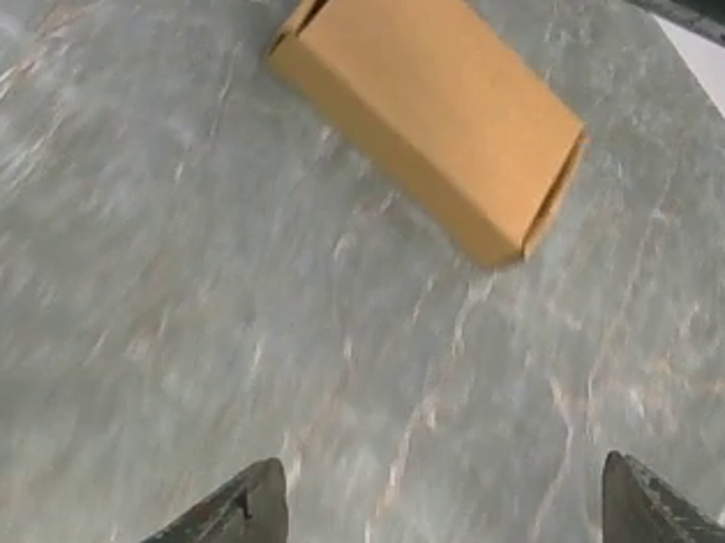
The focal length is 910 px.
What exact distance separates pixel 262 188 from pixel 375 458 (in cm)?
11.2

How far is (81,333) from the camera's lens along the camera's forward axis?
0.306 meters

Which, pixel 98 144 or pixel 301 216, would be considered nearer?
pixel 98 144

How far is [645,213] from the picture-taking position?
0.476m

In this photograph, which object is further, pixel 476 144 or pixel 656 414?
pixel 656 414

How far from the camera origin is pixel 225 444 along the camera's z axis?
317 mm

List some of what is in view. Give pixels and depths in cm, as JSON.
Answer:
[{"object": "plain brown cardboard paper box", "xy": [428, 93], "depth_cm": 38.4}]

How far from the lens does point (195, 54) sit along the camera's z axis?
36.3 centimetres

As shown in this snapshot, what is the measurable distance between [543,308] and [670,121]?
17.0 cm

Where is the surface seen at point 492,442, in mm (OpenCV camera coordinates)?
(55, 72, 376)

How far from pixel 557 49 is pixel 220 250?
234 mm

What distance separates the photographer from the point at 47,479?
0.933 ft

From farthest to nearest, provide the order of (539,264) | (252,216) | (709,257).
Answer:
(709,257) → (539,264) → (252,216)

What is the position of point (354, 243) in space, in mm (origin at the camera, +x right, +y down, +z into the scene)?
(-3, -11, 373)

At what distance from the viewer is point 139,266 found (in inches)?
12.72

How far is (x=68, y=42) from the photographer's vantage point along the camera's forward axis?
1.109ft

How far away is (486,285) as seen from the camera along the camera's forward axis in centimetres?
40.2

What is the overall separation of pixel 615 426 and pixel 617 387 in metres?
0.020
